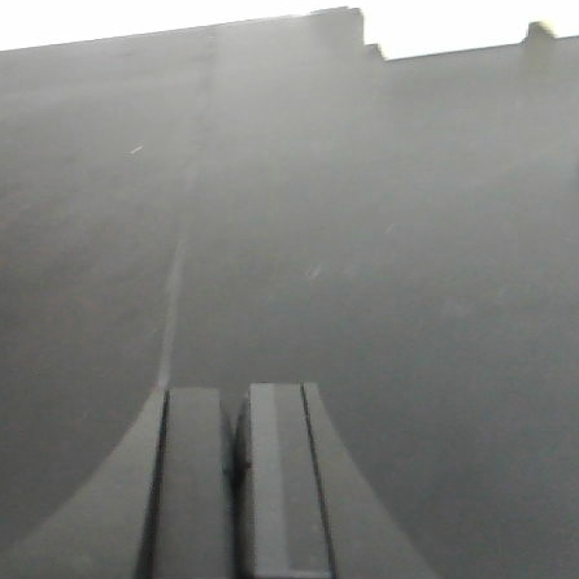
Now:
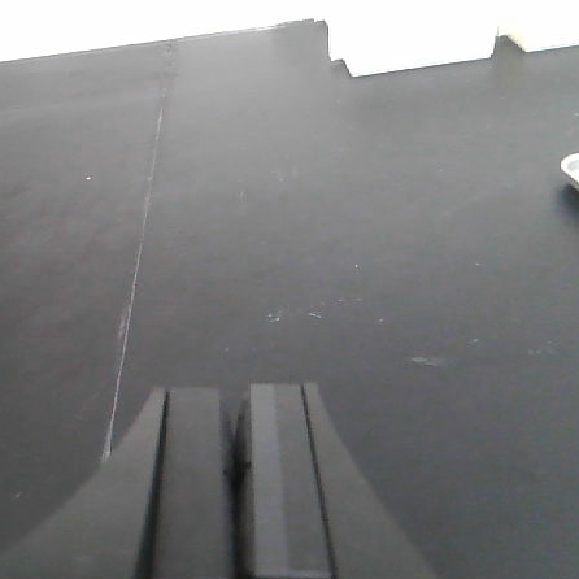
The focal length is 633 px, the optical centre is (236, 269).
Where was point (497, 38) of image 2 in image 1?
[530, 24]
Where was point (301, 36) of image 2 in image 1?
[337, 23]
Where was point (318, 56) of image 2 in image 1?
[354, 40]
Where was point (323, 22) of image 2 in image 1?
[358, 10]
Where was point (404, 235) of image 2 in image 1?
[435, 202]
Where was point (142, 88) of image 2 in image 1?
[184, 70]
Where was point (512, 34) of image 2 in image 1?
[543, 21]
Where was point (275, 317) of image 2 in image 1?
[313, 271]
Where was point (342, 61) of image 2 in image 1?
[376, 45]
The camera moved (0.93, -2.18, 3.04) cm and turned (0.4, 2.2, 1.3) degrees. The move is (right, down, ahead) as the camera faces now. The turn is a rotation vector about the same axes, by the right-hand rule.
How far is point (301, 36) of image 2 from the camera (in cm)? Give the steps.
In image 1: (337, 23)
Lens distortion: small
Corrected for the turn = (337, 23) rotated by (-0.4, -2.2, -1.3) degrees = (306, 27)
Parallax in y = 27 - 36 = -9 px, too small to triangulate
Depth by eye ≈ 71.0 cm
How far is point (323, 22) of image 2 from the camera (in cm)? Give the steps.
In image 1: (358, 10)
Lens distortion: small
Corrected for the turn = (358, 10) rotated by (-0.4, -2.2, -1.3) degrees = (327, 14)
Parallax in y = 14 - 22 = -8 px, too small to triangulate
Depth by eye ≈ 74.1 cm
